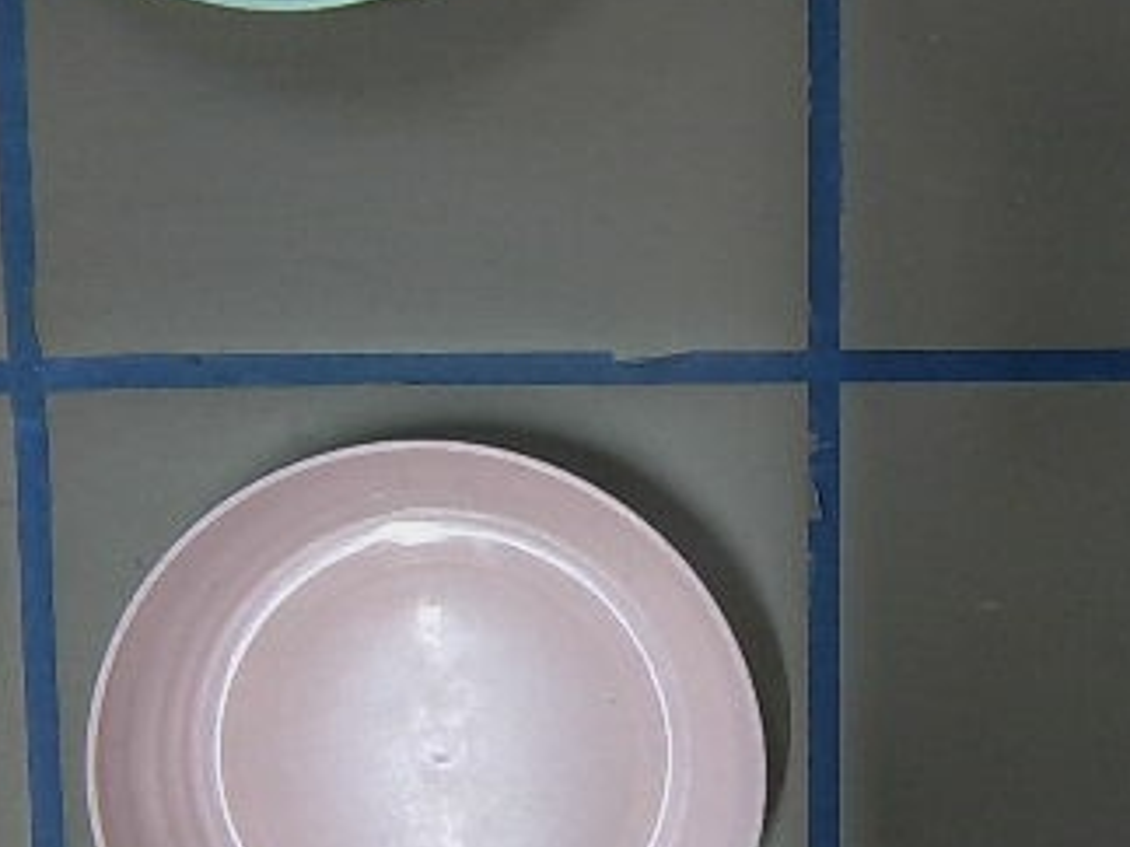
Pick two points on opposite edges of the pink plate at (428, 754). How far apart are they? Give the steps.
Physical size ≈ 20.7 cm
Edges: (92, 714), (760, 818)
Apparent size = sqrt((760 - 92)^2 + (818 - 714)^2) = 676 px
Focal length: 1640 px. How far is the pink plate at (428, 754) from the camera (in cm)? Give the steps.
Distance from the camera = focal length * physical size / apparent size = 1640 * 20.7 / 676 = 50.2 cm
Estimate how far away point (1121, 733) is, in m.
0.517
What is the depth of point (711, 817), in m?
0.512
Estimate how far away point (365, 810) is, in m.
0.516
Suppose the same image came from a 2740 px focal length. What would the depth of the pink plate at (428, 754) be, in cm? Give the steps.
Distance from the camera = focal length * physical size / apparent size = 2740 * 20.7 / 676 = 83.9 cm
